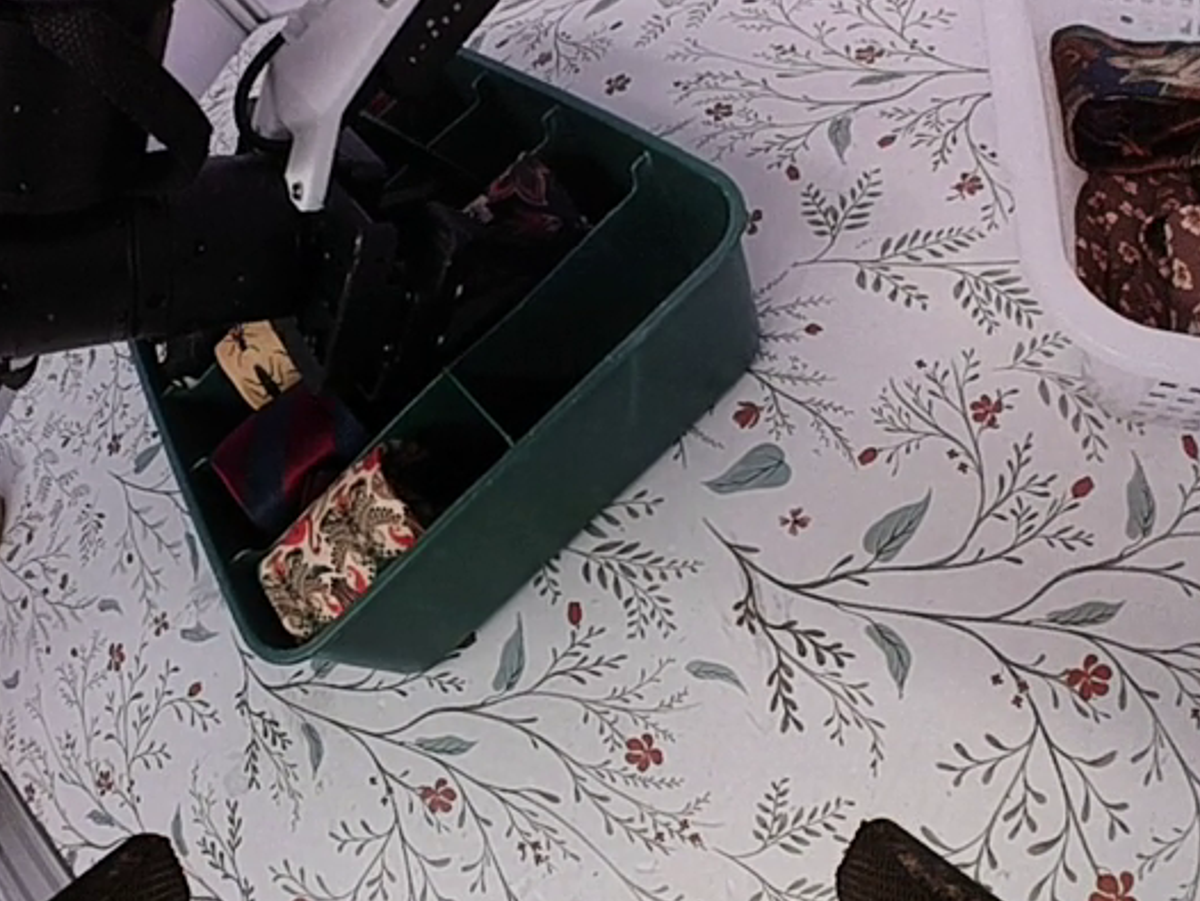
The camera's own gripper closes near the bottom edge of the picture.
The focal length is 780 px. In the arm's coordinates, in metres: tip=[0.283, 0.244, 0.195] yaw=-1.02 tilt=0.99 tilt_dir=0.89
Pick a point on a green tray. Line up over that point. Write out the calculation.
Green tray: at (578, 439)
Going straight down, the gripper lands at: (758, 838)
Offset right in the picture ≈ -0.032 m
Offset up in the picture ≈ 0.133 m
Picture right, in the arm's axes = (cos(yaw), sin(yaw)) = (cos(-1.02), sin(-1.02)) = (0.523, -0.852)
Picture up, in the arm's axes = (-sin(yaw), cos(yaw)) = (0.852, 0.523)
Move = offset right × picture right + offset up × picture up = -0.032 × (0.523, -0.852) + 0.133 × (0.852, 0.523) = (0.097, 0.097) m
Goal = tip + move = (0.283, 0.244) + (0.097, 0.097) = (0.380, 0.341) m
Distance to move = √(0.097² + 0.097²) = 0.137 m
Lined up before moving (within 0.02 m)? 0.137 ≥ 0.02, so no
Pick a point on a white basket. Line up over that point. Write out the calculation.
White basket: at (1176, 368)
Going straight down, the gripper lands at: (758, 838)
Offset right in the picture ≈ 0.141 m
Offset up in the picture ≈ 0.086 m
Picture right, in the arm's axes = (cos(yaw), sin(yaw)) = (cos(-1.02), sin(-1.02)) = (0.523, -0.852)
Picture up, in the arm's axes = (-sin(yaw), cos(yaw)) = (0.852, 0.523)
Move = offset right × picture right + offset up × picture up = 0.141 × (0.523, -0.852) + 0.086 × (0.852, 0.523) = (0.147, -0.075) m
Goal = tip + move = (0.283, 0.244) + (0.147, -0.075) = (0.430, 0.169) m
Distance to move = √(0.147² + (-0.075)²) = 0.165 m
Lined up before moving (within 0.02 m)? 0.165 ≥ 0.02, so no
